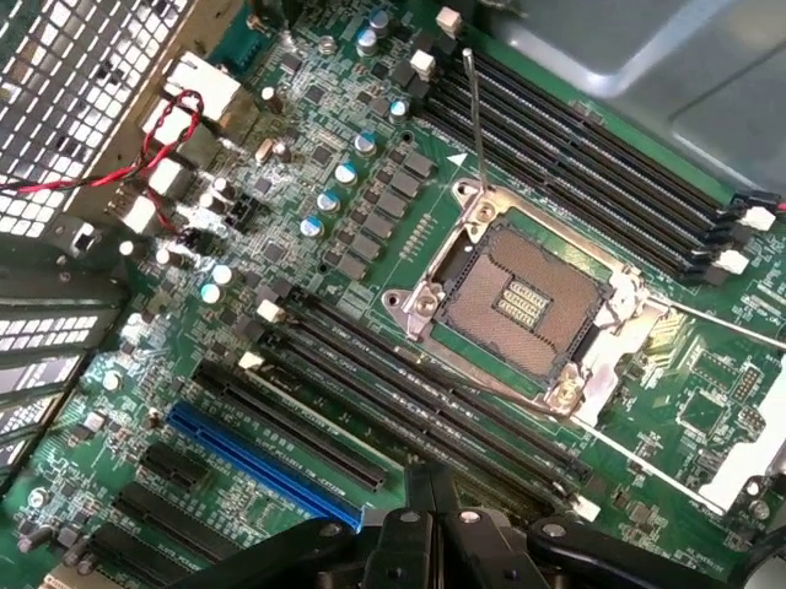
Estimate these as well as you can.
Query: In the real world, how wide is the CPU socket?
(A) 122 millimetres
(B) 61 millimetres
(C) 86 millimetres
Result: C
